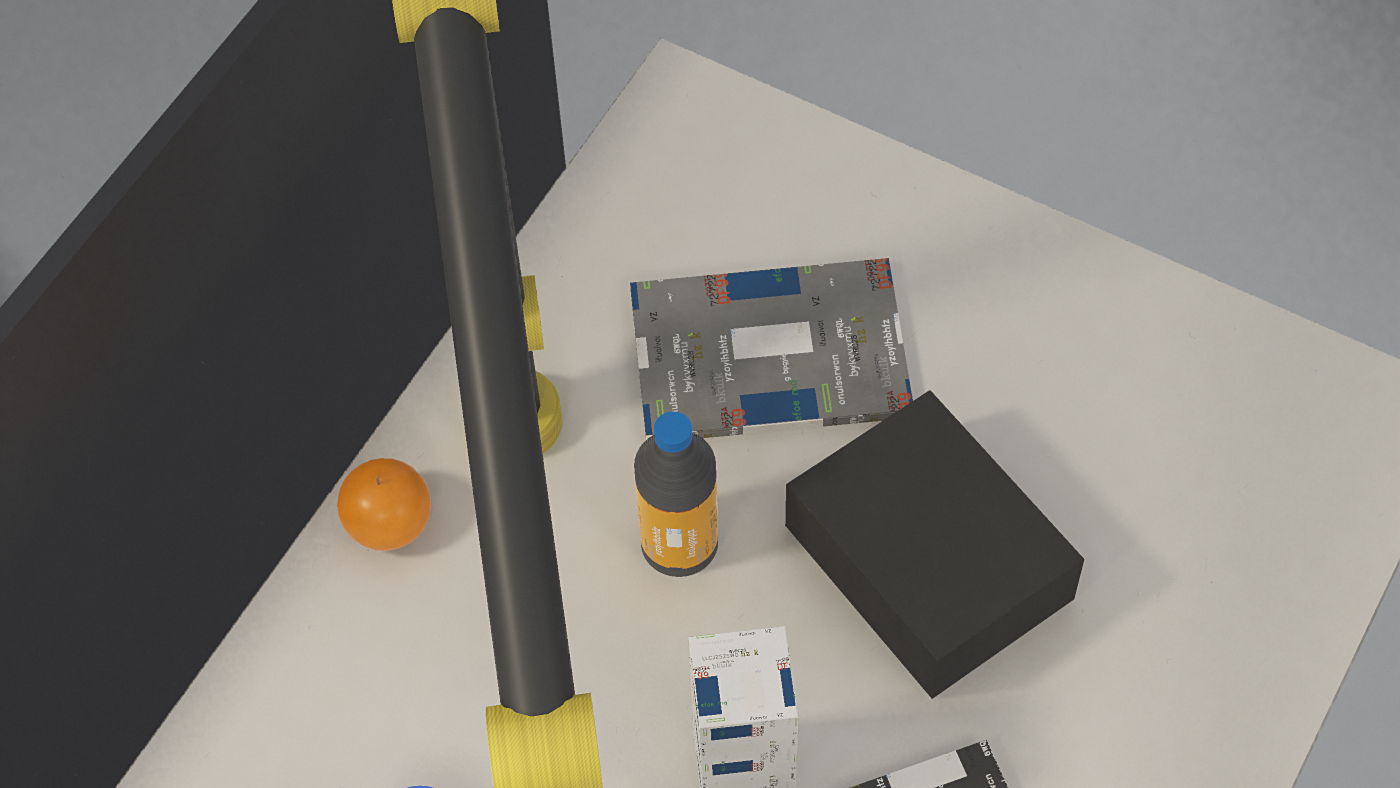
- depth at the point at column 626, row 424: 2.16 m
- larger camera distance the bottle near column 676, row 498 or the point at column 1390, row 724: The point at column 1390, row 724
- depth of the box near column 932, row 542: 2.01 m
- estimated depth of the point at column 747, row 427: 2.14 m
